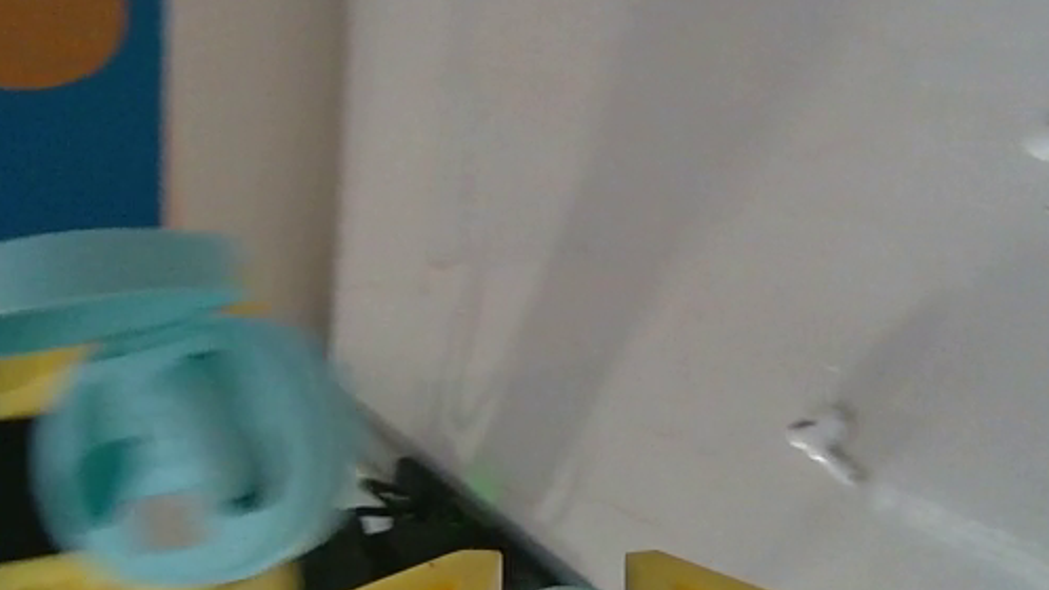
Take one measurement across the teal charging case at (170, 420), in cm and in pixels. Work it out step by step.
Real size ≈ 5.6 cm
Opposite edges: (0, 244), (298, 554)
Apparent size = √((298 − 0)² + (554 − 244)²) = 430 px
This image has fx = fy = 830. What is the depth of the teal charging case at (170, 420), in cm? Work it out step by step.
Depth = focal length × real size ÷ apparent size = 830 × 5.6 ÷ 430 = 10.8 cm
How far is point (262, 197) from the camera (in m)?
0.722
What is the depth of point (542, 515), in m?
0.496
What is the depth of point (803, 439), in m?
0.346
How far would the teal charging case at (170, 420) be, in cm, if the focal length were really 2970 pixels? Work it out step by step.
Depth = focal length × real size ÷ apparent size = 2970 × 5.6 ÷ 430 = 38.7 cm
